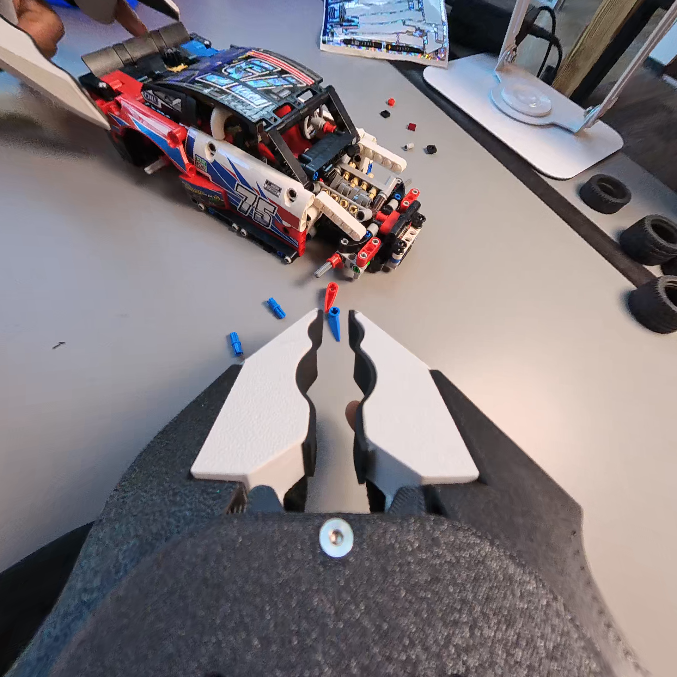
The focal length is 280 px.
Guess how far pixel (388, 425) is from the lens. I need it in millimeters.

about 75 mm

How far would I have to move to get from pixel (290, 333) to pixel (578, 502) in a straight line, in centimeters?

about 19.5 cm

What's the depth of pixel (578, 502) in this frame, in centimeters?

about 16.6 cm

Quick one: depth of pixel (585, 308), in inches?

about 9.1 in

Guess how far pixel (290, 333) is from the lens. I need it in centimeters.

about 11.2 cm

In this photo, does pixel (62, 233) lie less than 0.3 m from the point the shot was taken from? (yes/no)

yes

